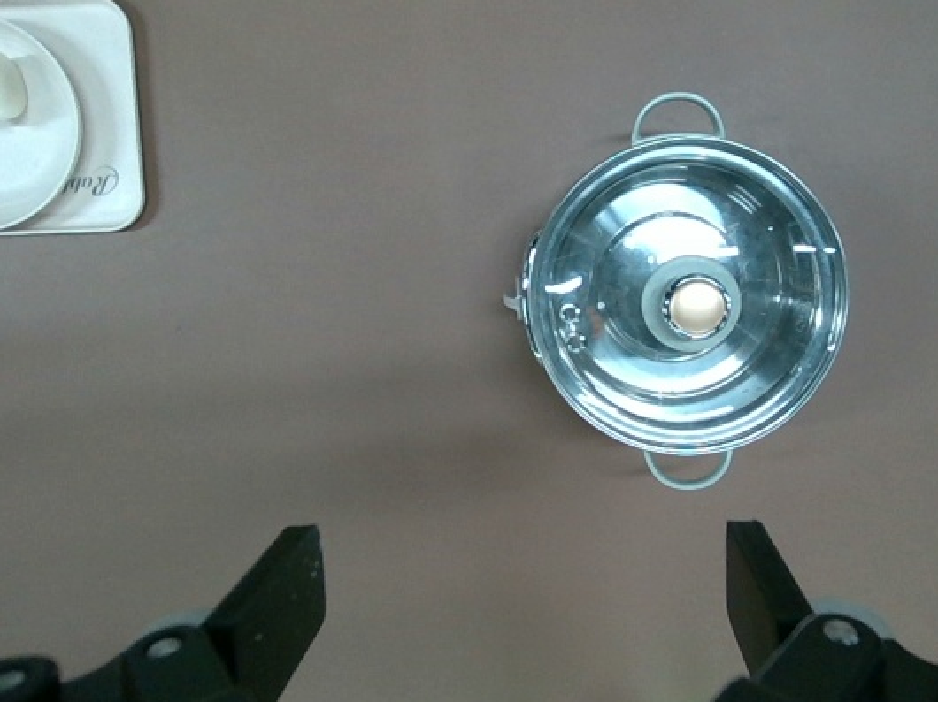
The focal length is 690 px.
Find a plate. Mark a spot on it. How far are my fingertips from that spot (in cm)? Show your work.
Where the fingertips would meet: pixel (525, 534), depth ≈ 16.4 cm
Plate: pixel (41, 142), depth ≈ 64.4 cm
Ahead = object depth - fingertip depth = 64.4 - 16.4 = 48.0 cm
Right of the fingertips ≈ -49.2 cm
Down from the fingertips ≈ -19.6 cm
Distance = √(ahead² + right² + down²) = √(48.0² + (-49.2)² + (-19.6)²) = 71.5 cm
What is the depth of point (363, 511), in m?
0.669
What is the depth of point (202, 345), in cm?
66.1
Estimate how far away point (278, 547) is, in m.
0.136
